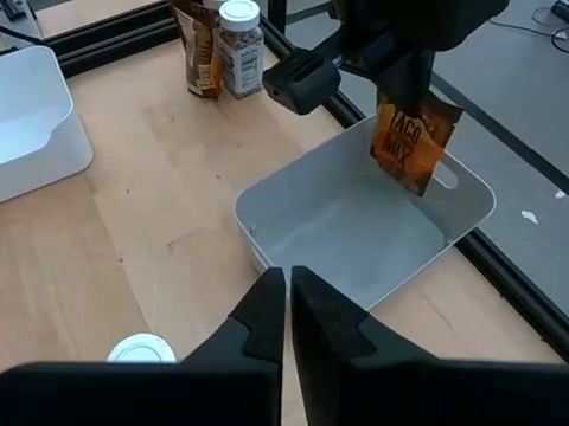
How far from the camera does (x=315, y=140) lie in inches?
18.30

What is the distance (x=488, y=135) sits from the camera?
5.376 feet

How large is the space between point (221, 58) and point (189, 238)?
22.7 centimetres

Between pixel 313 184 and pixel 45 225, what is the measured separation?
0.28m

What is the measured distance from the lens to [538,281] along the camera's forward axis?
1.30m

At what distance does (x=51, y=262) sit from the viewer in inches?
14.33

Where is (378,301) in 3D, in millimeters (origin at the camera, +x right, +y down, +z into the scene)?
(81, 77, 344)

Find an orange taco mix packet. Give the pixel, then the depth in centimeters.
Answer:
(411, 144), 33.8 centimeters

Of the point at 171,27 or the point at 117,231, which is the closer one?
the point at 117,231

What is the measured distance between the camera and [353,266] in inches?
14.97

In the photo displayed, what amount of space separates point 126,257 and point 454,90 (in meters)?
1.77

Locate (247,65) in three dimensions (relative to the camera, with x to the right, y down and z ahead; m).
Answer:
(-0.046, -0.178, 0.460)

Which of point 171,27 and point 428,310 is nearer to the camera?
point 428,310

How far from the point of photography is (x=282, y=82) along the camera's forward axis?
24.6cm

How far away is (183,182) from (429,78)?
0.27 meters

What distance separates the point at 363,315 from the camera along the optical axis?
0.07 m

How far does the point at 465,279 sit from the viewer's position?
0.38 meters

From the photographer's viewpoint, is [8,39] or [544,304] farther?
[8,39]
